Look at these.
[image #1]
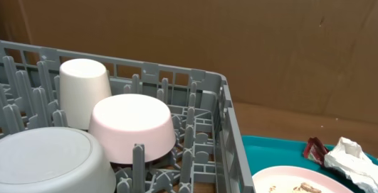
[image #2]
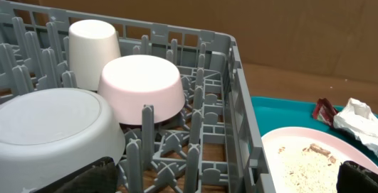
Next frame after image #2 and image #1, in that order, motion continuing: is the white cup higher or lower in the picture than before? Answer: lower
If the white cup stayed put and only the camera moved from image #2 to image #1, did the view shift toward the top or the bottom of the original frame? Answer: the top
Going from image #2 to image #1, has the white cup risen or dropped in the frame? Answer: dropped
